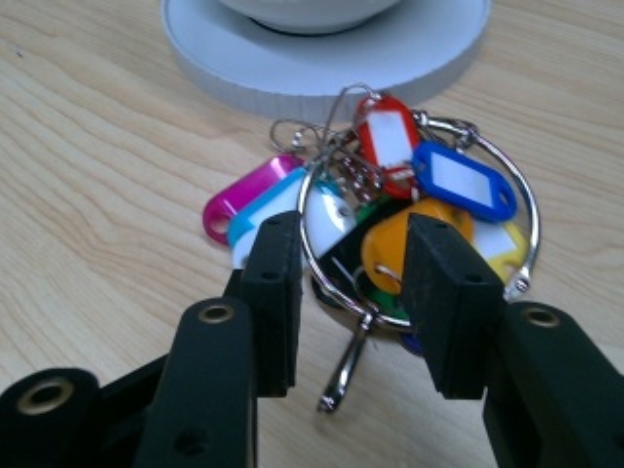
I wonder if the orange tag seen at (385,246) is further away from the camera than point (211,135).
Options: Yes | No
Answer: No
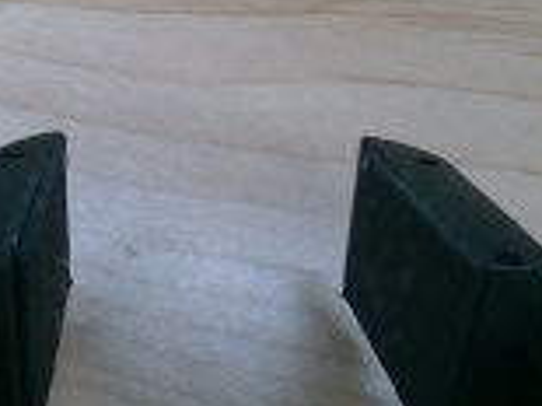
I wonder if point (29,253) is further away from the camera than point (347,173).
Options: No | Yes
Answer: No
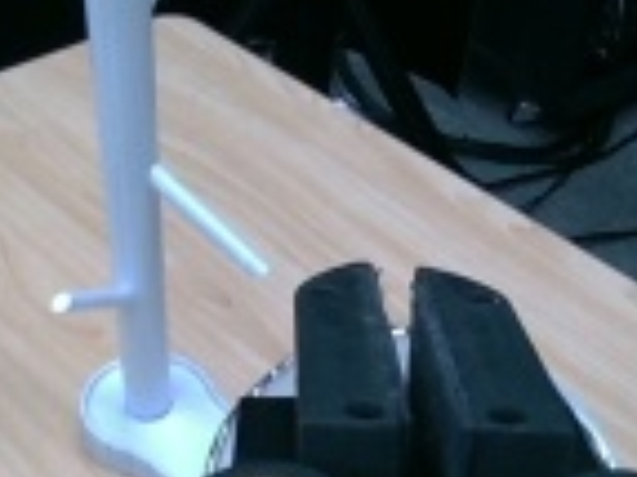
I wonder if point (496,60) is further away from the camera than the pole seen at (113,118).
Options: Yes | No
Answer: Yes
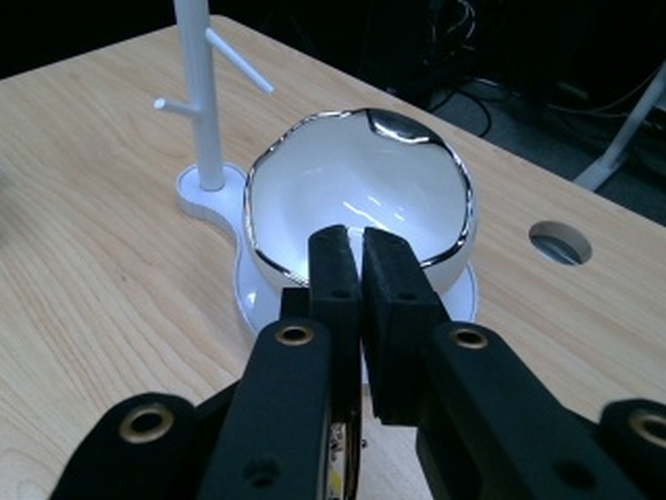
I wonder if the glossy bowl seen at (356,188) is further away from the camera than point (84,153).
Options: Yes | No
Answer: No
